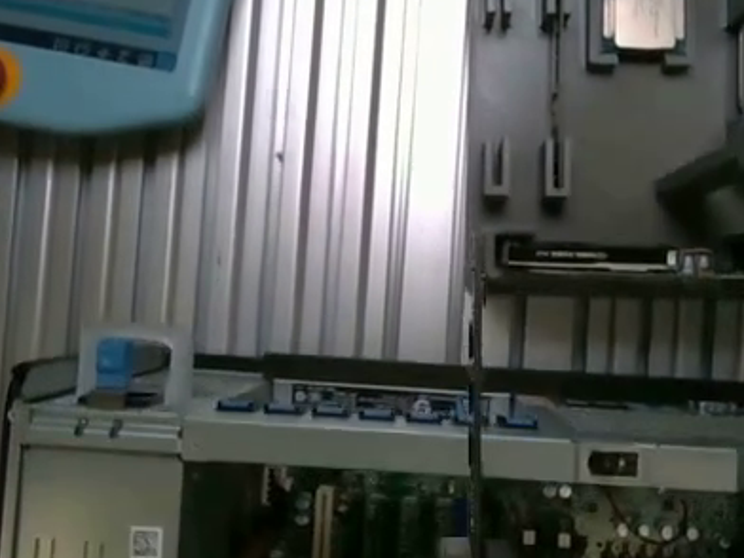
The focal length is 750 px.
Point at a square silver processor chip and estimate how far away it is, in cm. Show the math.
Location: (642, 10)
Endpoints: (602, 17), (684, 17)
Size in pixels = 684 - 602 = 82 px
Real size ≈ 5.0 cm
Distance = focal length * real size / size in pixels = 750 * 5.0 / 82 = 45.7 cm
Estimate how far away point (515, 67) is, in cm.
46.7
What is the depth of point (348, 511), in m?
0.44
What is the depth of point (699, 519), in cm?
44.3
